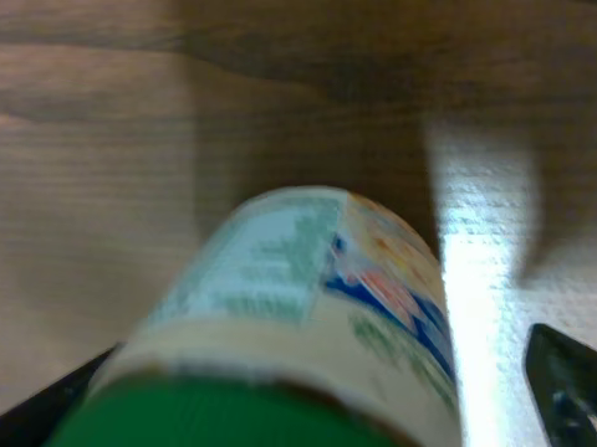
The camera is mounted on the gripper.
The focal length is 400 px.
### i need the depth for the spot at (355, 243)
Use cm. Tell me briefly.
The spot at (355, 243) sits 7.4 centimeters from the camera.

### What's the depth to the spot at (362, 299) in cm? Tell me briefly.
The spot at (362, 299) lies at roughly 6.2 centimeters from the camera.

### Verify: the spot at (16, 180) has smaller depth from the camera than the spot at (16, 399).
Yes

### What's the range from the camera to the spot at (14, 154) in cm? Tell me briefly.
The depth of the spot at (14, 154) is 12.2 centimeters.

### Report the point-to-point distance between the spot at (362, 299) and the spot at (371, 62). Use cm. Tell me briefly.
The spot at (362, 299) and the spot at (371, 62) are 5.3 centimeters apart.

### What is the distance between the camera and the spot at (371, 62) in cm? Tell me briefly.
The camera is separated from the spot at (371, 62) by 8.6 centimeters.

